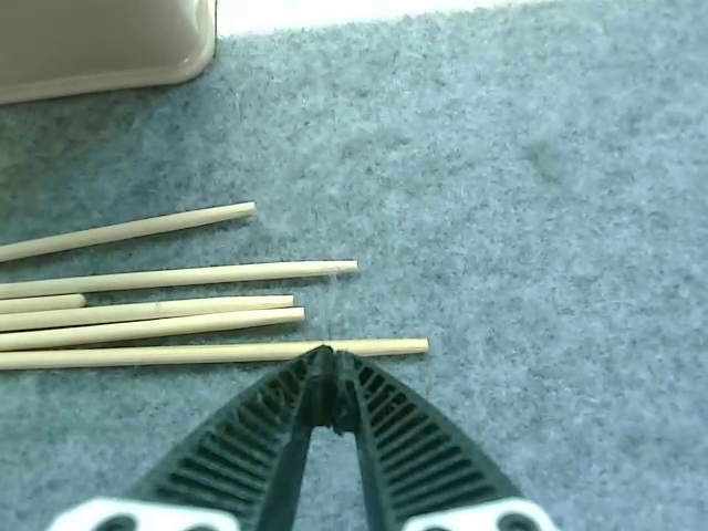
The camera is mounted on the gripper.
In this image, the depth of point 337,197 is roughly 7 inches.
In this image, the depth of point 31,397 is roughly 6 inches.
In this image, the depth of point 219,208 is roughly 7 inches.
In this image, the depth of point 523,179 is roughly 7 inches.
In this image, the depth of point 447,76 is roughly 8 inches.
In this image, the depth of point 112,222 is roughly 7 inches.
